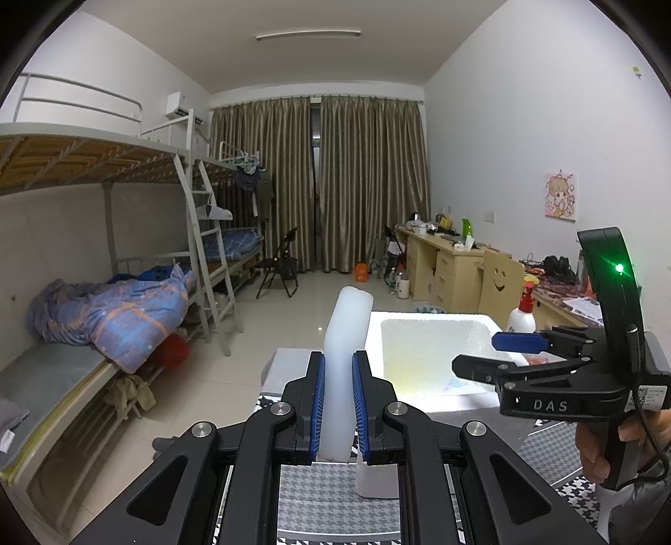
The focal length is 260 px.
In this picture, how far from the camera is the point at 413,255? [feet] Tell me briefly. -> Close to 9.0 feet.
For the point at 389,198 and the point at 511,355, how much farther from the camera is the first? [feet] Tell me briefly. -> Roughly 11.0 feet farther from the camera.
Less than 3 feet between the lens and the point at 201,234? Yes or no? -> no
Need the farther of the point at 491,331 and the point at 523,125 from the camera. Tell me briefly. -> The point at 523,125, by depth.
